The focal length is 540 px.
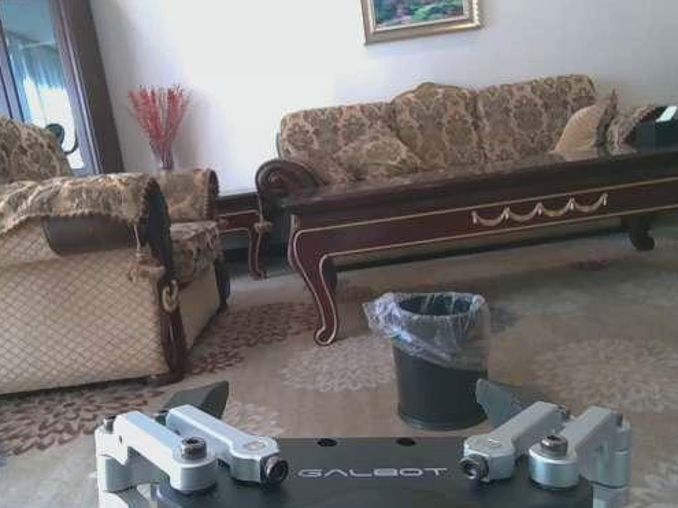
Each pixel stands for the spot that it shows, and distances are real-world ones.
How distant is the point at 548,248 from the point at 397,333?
200.5 cm

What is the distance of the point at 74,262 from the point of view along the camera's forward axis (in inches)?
61.74

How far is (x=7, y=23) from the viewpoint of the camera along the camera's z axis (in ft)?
10.77

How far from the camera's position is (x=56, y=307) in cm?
159.9

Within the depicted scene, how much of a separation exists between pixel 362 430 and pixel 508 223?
89.0 cm

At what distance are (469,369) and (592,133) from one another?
240.9cm

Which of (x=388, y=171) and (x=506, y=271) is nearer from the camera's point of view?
(x=506, y=271)

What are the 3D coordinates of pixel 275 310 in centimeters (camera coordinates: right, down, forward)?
(-28.4, 25.4, 242.8)

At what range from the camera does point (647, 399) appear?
1221mm

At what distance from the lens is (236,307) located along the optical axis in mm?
2581

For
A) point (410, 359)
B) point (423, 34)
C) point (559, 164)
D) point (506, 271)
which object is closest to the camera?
point (410, 359)

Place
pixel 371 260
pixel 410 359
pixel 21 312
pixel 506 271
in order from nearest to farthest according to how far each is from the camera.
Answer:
pixel 410 359, pixel 21 312, pixel 506 271, pixel 371 260

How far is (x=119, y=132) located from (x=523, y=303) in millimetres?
3021

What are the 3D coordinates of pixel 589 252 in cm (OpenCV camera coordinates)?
(124.1, -0.6, 269.5)

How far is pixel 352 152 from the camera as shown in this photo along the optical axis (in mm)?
3361

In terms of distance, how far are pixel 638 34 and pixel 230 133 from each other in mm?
2884

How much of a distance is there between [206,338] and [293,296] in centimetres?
58.5

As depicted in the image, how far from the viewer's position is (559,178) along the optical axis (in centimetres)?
180.3

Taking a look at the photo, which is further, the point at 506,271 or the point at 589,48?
the point at 589,48

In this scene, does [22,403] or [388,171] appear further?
[388,171]

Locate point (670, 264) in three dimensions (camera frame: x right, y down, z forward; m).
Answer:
(1.384, 0.046, 2.271)

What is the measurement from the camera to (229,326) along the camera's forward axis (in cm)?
225.4

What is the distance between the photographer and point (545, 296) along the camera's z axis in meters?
2.08
